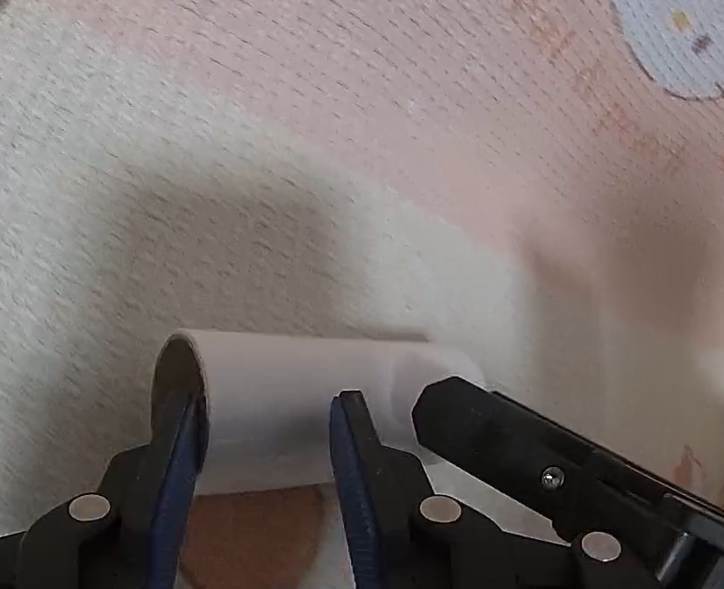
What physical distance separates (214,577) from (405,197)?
179mm

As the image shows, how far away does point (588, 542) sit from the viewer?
3.04 inches

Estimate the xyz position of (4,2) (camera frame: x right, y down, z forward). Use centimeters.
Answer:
(-12.3, -10.5, 14.0)

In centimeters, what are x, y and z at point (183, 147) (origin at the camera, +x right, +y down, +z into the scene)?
(-6.3, -5.3, 18.0)

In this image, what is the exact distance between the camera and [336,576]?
163mm

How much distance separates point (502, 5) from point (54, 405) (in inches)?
10.39

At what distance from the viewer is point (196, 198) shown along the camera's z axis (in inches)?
7.00

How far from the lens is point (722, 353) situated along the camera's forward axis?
0.49m

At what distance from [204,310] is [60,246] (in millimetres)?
50

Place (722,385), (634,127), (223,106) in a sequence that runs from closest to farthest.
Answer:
(223,106) < (634,127) < (722,385)

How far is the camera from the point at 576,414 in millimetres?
285

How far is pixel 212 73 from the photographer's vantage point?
0.643 ft

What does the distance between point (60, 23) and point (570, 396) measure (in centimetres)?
30.5

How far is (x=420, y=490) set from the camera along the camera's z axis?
9.3 centimetres

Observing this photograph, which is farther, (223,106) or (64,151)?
(223,106)

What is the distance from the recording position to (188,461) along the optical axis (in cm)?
10.1

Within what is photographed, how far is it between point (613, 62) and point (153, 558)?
1.119ft

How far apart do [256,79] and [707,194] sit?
383 millimetres

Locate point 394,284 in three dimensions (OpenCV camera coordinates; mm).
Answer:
(14, -4, 227)

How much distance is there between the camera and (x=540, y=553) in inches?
3.13

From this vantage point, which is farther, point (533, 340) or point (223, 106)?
point (533, 340)

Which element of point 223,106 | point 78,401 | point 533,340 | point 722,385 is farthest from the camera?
point 722,385
